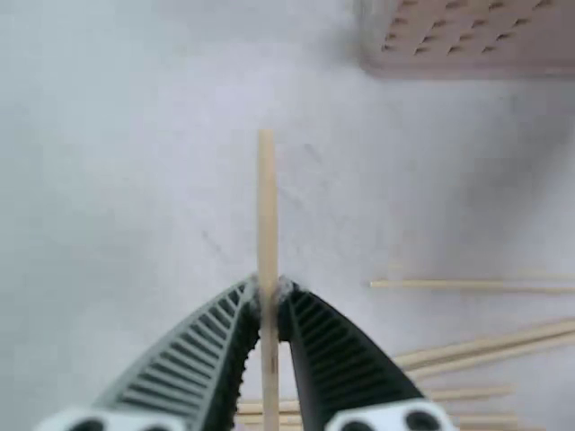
Estimate the real-world distance between pixel 360,22 and pixel 371,123.
Answer:
48 millimetres
Report the depth value at pixel 448,290.
Answer:
220 millimetres
Depth of pixel 371,123 from the viewer?
Answer:
207 millimetres
Figure out whether pixel 360,22 or pixel 112,239 is nearer the camera.
Answer:
Pixel 360,22
Report the depth value at pixel 171,119.
Answer:
214 millimetres
Where along the depth axis is pixel 186,227, counting from the camera?
Answer:
223 millimetres
